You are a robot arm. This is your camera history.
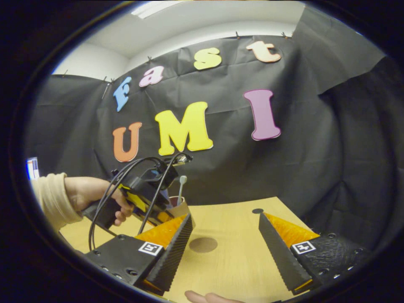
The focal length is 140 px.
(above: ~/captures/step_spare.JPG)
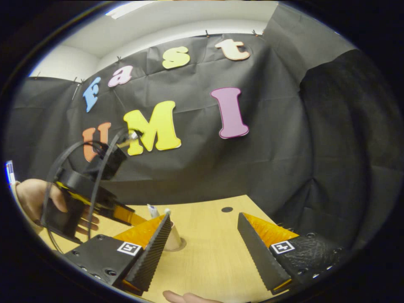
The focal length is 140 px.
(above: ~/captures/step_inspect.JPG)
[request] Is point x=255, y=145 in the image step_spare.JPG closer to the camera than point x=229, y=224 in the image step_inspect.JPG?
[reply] no
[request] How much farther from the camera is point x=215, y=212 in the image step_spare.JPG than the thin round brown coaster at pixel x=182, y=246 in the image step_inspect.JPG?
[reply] 289 mm
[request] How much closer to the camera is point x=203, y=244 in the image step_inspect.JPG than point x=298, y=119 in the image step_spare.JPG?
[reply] 237 mm
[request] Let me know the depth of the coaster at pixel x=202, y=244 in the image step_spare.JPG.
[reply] 333 mm
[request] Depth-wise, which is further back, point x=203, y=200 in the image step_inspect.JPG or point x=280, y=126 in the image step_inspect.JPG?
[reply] point x=203, y=200 in the image step_inspect.JPG
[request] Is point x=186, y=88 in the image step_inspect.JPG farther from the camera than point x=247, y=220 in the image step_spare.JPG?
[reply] yes
